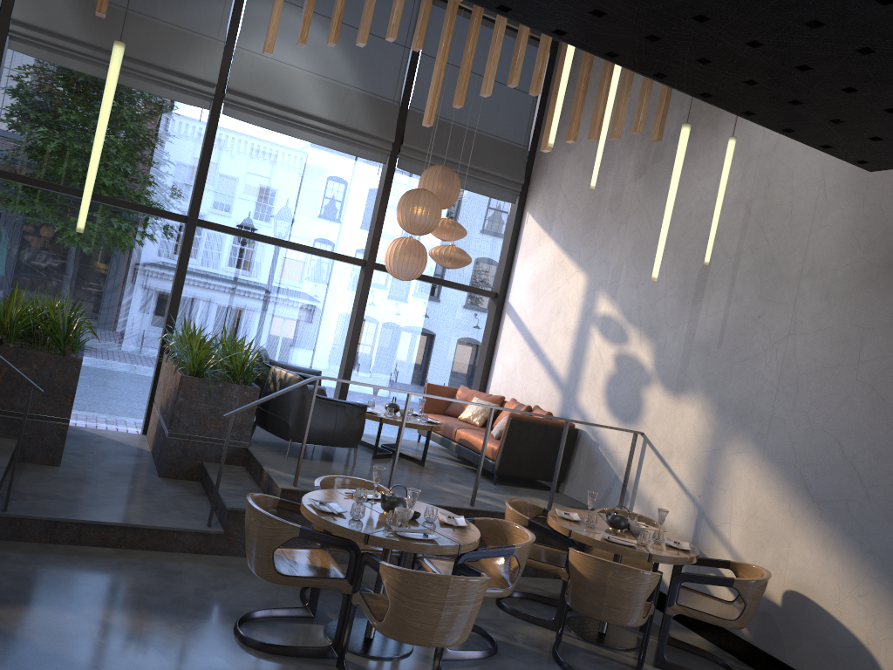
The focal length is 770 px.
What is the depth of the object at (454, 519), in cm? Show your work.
Opposite edges: (437, 514), (467, 524)
Actual size ≈ 19.2 cm
Apparent size = √((467 − 437)² + (524 − 514)²) = 32 px
Distance from the camera = focal length × actual size ÷ apparent size = 770 × 19.2 ÷ 32 = 462.0 cm
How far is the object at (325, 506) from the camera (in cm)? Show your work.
Opposite edges: (305, 497), (345, 511)
Actual size ≈ 24.8 cm
Apparent size = √((345 − 305)² + (511 − 497)²) = 42 px
Distance from the camera = focal length × actual size ÷ apparent size = 770 × 24.8 ÷ 42 = 454.7 cm
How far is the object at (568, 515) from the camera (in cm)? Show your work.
Opposite edges: (556, 513), (580, 517)
Actual size ≈ 17.9 cm
Apparent size = √((580 − 556)² + (517 − 513)²) = 24 px
Distance from the camera = focal length × actual size ÷ apparent size = 770 × 17.9 ÷ 24 = 574.3 cm
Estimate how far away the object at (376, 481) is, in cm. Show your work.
Opposite edges: (378, 465), (371, 505)
Actual size ≈ 25.5 cm
Apparent size = √((378 − 371)² + (505 − 465)²) = 41 px
Distance from the camera = focal length × actual size ÷ apparent size = 770 × 25.5 ÷ 41 = 478.9 cm
